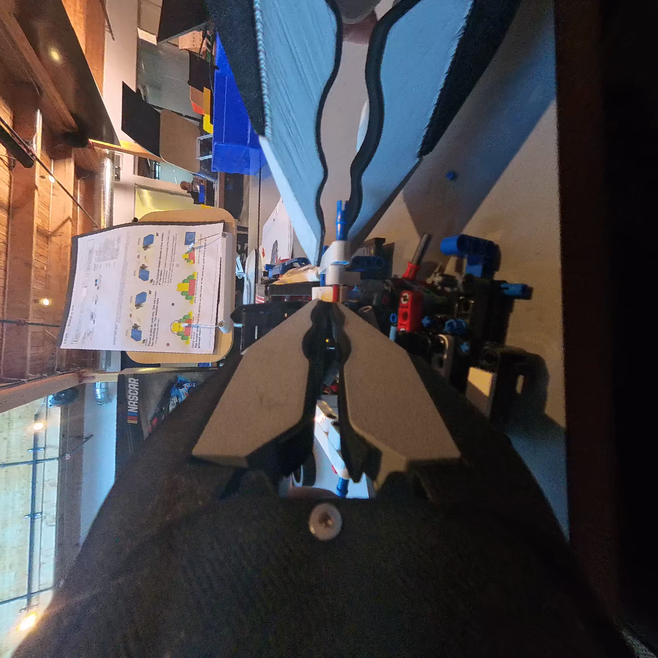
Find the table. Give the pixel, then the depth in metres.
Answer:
(527,242), 0.105 metres

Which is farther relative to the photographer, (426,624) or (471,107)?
(471,107)

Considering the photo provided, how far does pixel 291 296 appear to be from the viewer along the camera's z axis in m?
0.189

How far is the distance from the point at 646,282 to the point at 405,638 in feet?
0.352

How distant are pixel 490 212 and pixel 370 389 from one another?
0.097m

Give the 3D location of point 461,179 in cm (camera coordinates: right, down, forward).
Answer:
(6.4, -7.2, 13.3)

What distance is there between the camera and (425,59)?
0.291 ft

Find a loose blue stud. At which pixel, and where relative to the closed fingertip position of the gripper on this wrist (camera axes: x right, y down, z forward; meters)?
[450,175], offset (0.061, -0.061, -0.016)

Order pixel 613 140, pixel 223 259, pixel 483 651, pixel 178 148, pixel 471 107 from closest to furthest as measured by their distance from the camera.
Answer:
pixel 483 651 < pixel 613 140 < pixel 471 107 < pixel 223 259 < pixel 178 148

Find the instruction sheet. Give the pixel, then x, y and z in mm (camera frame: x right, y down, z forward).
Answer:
(146, 288), at (-400, -88, 604)

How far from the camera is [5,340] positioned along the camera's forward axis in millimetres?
4157

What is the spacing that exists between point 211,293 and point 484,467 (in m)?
0.602

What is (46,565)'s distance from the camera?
4.831m

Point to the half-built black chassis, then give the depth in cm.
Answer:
(459, 320), 10.5 cm

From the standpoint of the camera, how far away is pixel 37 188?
4.441m

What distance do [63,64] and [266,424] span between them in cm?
692.2

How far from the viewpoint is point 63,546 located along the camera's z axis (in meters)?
4.974

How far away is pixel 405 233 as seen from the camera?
0.169 meters

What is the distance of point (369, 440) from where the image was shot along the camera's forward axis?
0.221 feet

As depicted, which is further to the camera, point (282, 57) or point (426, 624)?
point (282, 57)

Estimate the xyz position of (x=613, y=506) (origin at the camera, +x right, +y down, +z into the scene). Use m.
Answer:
(0.089, 0.055, 0.086)
